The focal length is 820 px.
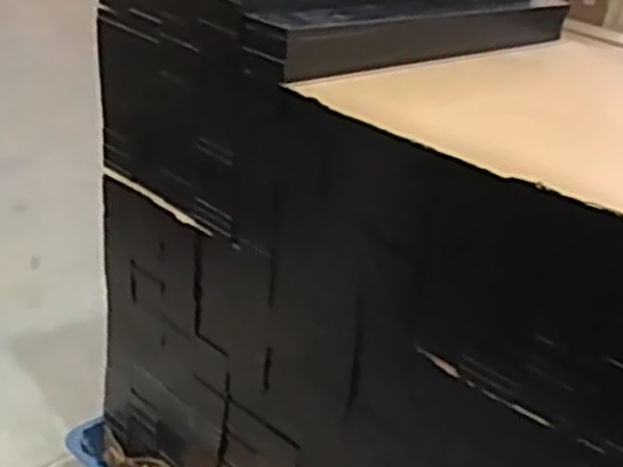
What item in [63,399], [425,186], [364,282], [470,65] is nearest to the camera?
[425,186]

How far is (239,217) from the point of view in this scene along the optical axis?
1.29 m

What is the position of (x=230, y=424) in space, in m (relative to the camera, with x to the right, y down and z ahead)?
(-0.139, 0.338, 1.450)

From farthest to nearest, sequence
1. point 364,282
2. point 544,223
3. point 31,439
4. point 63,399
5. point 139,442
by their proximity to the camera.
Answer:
point 63,399 → point 31,439 → point 139,442 → point 364,282 → point 544,223

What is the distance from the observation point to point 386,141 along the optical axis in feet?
3.33

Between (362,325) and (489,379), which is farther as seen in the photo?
(362,325)

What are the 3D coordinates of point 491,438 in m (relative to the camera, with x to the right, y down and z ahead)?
(0.235, 0.265, 1.034)

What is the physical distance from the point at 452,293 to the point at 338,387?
303 millimetres

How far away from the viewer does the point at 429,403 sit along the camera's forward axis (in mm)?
1102

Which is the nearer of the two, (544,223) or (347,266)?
(544,223)

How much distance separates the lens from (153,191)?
4.650 feet

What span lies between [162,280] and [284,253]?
33.1 cm

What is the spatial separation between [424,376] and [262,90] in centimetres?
45.6

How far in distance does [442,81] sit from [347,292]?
0.43m

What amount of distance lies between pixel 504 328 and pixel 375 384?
10.60 inches

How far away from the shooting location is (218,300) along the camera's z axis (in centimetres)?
139.6

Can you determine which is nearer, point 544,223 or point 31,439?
point 544,223

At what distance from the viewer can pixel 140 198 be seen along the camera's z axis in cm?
145.4

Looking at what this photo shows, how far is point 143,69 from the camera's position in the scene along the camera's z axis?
4.422 feet

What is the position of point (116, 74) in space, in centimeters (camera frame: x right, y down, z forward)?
(-31.5, -26.0, 139.5)

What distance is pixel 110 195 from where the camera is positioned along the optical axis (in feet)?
4.96

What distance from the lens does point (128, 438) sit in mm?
1690

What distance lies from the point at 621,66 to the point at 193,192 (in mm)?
757
